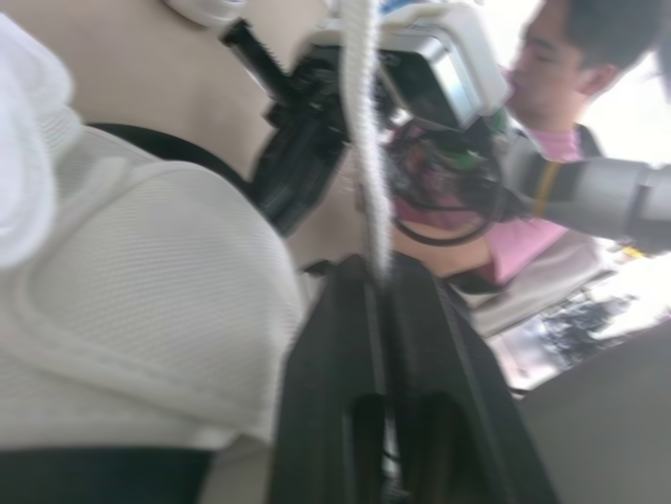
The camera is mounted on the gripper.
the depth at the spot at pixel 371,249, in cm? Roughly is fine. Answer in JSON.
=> {"estimate_cm": 8}
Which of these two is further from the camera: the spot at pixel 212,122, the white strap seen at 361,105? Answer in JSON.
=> {"estimate": "spot at pixel 212,122"}
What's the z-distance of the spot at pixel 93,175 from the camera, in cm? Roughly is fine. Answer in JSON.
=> {"estimate_cm": 11}
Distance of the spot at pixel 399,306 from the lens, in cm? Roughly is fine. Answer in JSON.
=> {"estimate_cm": 7}
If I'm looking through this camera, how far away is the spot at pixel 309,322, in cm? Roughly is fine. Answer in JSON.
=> {"estimate_cm": 7}
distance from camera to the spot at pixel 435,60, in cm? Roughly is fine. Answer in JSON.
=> {"estimate_cm": 16}
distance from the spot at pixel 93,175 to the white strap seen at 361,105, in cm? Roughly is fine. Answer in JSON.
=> {"estimate_cm": 8}
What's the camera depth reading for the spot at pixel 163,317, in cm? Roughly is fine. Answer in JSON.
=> {"estimate_cm": 9}
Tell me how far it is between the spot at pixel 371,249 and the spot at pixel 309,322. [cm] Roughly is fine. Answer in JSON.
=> {"estimate_cm": 2}
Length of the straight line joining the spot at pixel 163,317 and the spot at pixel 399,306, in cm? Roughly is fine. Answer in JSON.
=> {"estimate_cm": 5}
